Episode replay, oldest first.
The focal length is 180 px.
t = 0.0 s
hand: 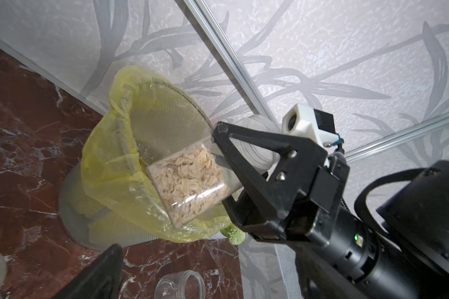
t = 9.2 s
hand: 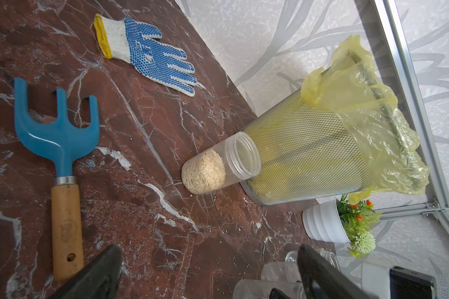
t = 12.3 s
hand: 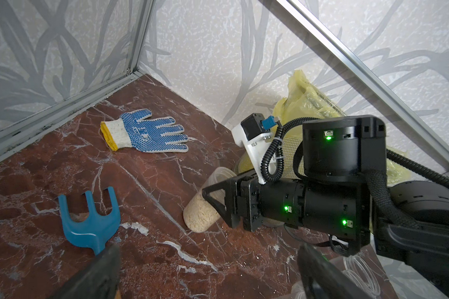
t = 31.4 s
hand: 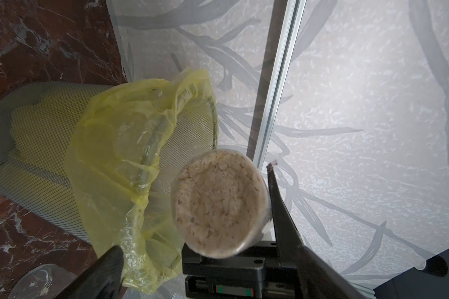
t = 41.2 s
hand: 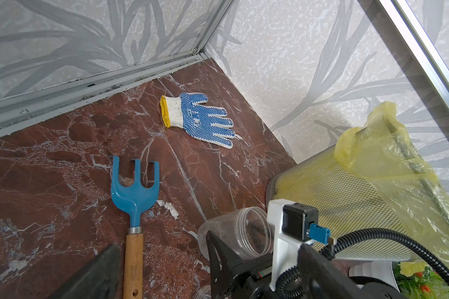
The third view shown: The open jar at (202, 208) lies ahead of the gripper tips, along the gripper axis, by 182 mm.
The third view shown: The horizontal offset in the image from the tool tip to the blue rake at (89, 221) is 173 mm left.
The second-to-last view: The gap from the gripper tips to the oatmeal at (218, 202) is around 27 mm.
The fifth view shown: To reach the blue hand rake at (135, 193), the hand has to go left.
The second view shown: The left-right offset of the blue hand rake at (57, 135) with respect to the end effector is 160 mm left.
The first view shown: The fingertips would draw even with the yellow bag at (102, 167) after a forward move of 103 mm.
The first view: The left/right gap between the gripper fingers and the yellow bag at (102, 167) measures 118 mm left.
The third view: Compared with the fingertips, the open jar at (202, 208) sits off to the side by 15 mm left.
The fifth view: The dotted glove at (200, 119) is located 370 mm from the end effector's fingertips.
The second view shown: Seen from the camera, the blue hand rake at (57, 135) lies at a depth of 182 mm.
